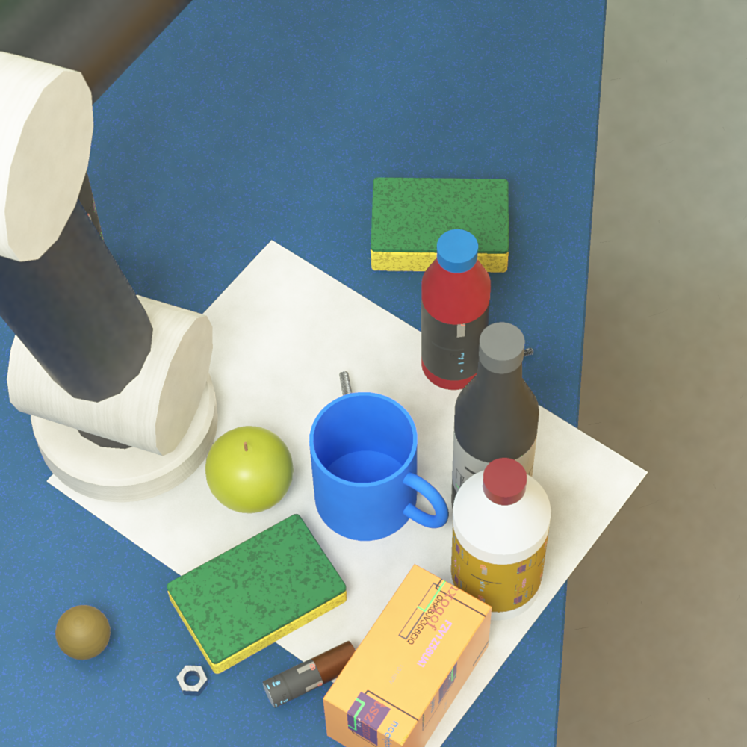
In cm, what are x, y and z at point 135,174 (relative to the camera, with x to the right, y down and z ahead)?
(-20.4, -17.1, 163.2)

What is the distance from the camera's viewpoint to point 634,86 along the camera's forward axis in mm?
2726

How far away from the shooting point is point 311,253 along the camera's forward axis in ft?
5.20

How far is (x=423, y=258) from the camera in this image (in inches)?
61.30

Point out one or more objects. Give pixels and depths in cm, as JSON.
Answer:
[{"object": "ball", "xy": [82, 632], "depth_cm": 137.3}]

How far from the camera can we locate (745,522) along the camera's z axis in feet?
7.76

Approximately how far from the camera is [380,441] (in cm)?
146.7

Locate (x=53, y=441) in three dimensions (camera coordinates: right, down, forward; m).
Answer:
(-0.245, 0.052, 1.457)

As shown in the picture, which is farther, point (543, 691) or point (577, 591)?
point (577, 591)

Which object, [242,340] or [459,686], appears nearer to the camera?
[459,686]

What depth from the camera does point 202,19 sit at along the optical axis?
1.72 metres

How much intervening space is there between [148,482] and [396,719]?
0.28 meters

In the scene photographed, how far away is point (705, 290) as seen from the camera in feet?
8.35

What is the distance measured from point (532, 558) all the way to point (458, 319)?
0.20 meters

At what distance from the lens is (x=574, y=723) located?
7.333 ft

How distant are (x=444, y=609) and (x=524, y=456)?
124 millimetres

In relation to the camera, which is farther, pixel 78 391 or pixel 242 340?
pixel 242 340

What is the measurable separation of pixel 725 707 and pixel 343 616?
0.96 metres
